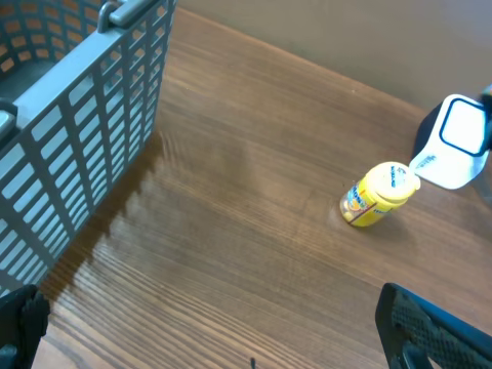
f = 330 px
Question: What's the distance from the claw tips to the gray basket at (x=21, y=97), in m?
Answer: 0.155m

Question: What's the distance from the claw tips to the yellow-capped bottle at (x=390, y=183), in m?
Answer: 0.380m

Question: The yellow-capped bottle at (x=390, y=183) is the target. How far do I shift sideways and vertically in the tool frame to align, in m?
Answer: right: 0.218m; down: 0.104m

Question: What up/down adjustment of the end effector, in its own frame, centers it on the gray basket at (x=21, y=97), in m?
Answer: up: 0.036m

